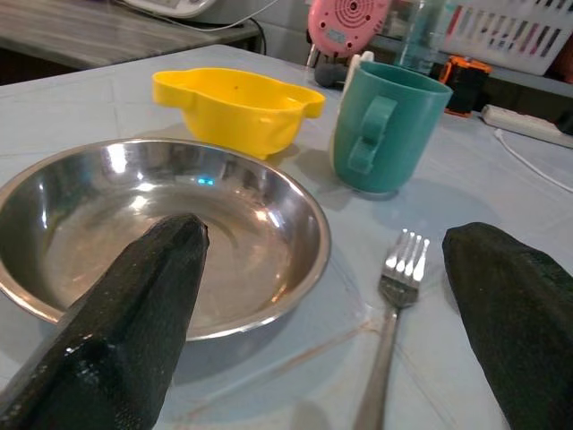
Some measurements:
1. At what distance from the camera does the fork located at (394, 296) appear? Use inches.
8 inches
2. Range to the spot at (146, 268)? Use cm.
7 centimeters
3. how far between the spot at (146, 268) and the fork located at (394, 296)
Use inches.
7 inches
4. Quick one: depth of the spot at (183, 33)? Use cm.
77 centimeters
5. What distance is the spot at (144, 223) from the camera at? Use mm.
217 millimeters
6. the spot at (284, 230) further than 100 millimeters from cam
yep
